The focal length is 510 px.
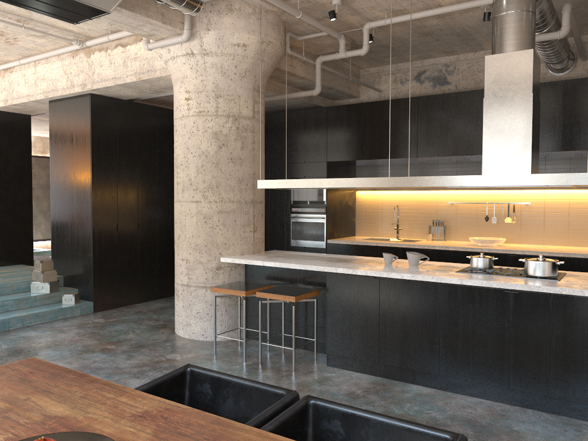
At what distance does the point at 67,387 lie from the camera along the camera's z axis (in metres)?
2.23

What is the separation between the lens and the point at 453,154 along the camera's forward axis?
22.4 ft

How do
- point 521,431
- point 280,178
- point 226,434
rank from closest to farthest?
point 226,434 → point 521,431 → point 280,178

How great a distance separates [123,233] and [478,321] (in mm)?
5244

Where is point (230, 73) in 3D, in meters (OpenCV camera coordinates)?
(-0.70, -1.62, 5.59)

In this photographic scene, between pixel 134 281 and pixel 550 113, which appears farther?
pixel 134 281

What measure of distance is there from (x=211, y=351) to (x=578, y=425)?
10.9 ft

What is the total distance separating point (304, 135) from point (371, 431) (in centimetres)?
651

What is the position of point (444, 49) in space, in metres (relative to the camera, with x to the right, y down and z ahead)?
(2.21, -2.52, 7.48)

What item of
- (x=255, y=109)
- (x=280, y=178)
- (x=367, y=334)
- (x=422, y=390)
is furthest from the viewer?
(x=280, y=178)

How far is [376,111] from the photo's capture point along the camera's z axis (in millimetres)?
7431

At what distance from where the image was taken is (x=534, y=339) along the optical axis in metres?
3.82

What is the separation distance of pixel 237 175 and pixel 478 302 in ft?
9.54

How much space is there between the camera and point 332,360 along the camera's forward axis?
15.8 feet

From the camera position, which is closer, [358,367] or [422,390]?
[422,390]

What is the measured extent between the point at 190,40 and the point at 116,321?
3.62 metres

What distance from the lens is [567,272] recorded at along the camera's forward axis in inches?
177

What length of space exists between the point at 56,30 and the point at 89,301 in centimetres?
357

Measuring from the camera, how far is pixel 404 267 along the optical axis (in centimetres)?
479

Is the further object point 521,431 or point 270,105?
point 270,105

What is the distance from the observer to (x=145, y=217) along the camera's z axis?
306 inches

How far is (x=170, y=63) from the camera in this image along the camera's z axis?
575 cm

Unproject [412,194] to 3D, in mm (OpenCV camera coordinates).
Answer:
(1906, -413, 8225)
